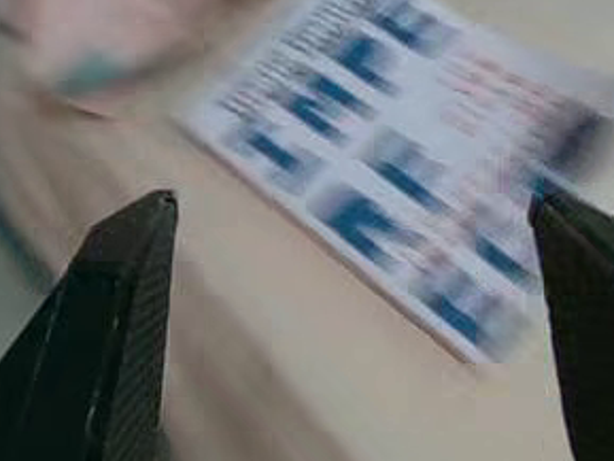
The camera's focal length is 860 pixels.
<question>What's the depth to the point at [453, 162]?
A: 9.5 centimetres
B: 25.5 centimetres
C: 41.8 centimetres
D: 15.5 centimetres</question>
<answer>C</answer>
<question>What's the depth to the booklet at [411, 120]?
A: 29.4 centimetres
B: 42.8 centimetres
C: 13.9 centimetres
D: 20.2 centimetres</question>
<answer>B</answer>
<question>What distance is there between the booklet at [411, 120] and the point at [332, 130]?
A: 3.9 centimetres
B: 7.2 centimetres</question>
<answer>A</answer>
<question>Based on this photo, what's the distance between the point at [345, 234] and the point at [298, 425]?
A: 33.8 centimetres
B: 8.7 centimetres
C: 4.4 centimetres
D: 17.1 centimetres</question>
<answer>B</answer>
